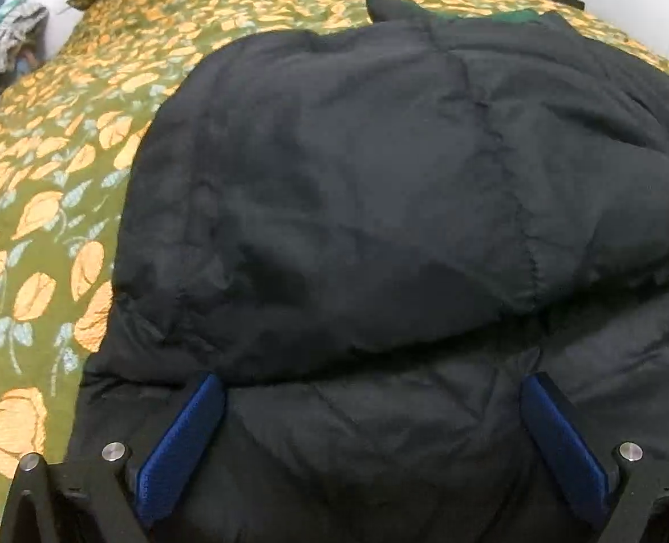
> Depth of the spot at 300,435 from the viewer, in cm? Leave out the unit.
9.6
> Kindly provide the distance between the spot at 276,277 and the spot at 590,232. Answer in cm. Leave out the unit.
9.8
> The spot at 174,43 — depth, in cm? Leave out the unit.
40.4
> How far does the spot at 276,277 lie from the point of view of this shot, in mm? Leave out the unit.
99
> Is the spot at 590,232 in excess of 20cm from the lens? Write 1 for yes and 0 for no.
0
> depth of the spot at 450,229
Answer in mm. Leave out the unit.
92
